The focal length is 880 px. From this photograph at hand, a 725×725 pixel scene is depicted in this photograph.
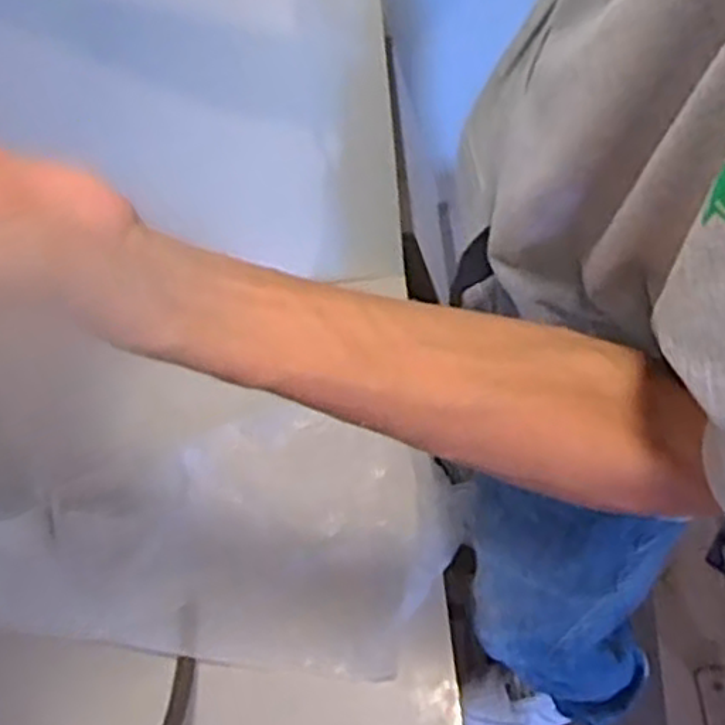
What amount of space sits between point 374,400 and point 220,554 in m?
0.523

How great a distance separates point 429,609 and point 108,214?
553mm

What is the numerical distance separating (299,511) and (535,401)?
1.688 ft

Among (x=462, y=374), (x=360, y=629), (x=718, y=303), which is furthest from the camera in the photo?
(x=360, y=629)

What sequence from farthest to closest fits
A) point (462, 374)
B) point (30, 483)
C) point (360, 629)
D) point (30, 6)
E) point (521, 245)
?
point (30, 483) → point (360, 629) → point (30, 6) → point (521, 245) → point (462, 374)

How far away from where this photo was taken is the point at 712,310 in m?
0.259

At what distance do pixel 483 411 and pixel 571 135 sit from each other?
111mm

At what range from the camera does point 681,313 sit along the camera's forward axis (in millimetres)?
273

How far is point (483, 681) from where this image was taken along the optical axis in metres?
1.215

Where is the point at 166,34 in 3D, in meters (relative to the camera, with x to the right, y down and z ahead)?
(-0.136, -0.231, 0.665)

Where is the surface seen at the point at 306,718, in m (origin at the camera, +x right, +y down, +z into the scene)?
(-0.051, 0.331, 0.810)

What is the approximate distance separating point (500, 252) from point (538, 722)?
94.9 cm

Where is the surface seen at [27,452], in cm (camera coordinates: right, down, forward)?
(-32.4, 9.0, 90.1)

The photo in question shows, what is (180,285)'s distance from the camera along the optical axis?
34.8 centimetres

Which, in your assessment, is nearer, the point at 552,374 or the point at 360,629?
the point at 552,374

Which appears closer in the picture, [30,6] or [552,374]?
[552,374]

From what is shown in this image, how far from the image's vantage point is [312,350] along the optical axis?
1.157ft

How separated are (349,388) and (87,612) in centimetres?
55.7

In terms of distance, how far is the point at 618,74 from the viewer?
0.282 meters

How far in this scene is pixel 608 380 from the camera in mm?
369

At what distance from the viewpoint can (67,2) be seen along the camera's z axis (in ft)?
2.068

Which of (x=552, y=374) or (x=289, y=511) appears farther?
(x=289, y=511)

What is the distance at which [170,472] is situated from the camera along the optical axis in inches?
33.10
